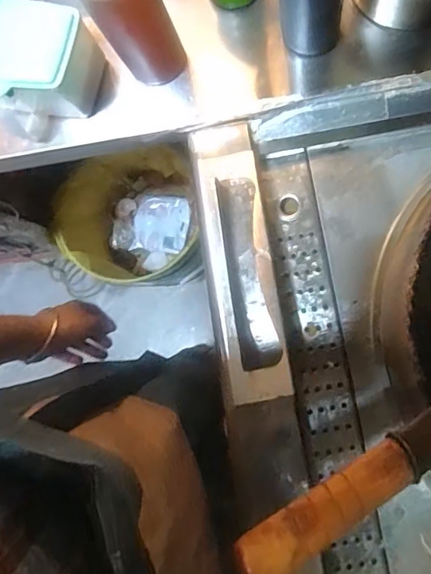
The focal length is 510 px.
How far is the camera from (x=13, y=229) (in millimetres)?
918

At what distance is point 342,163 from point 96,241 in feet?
2.591

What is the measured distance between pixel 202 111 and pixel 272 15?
14.1 cm

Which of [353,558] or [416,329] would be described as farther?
[353,558]

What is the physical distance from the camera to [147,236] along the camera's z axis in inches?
47.09

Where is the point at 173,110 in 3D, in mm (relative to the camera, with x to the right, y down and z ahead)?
(-46, -195, 544)

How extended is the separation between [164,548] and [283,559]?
12.2 cm

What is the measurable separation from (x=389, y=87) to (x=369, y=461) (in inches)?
14.57

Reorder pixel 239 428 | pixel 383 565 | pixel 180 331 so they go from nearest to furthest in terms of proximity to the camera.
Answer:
pixel 383 565 → pixel 239 428 → pixel 180 331

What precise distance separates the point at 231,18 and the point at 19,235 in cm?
57.9

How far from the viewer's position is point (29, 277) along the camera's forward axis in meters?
1.418

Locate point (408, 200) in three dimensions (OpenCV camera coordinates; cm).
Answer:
(21.9, -9.7, 54.1)

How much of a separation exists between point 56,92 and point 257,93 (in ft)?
0.683

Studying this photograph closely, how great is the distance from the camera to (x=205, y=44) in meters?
0.550

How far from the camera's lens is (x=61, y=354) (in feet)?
2.208

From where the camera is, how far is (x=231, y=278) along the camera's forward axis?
532 mm

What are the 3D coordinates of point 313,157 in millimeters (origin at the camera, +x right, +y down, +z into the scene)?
(113, -150, 560)

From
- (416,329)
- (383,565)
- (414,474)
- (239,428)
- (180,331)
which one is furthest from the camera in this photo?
(180,331)

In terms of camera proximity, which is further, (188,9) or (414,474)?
(188,9)

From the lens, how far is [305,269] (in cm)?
55.6

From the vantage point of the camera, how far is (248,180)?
1.743ft

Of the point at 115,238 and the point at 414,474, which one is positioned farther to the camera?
the point at 115,238

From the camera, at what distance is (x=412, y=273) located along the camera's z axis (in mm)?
492
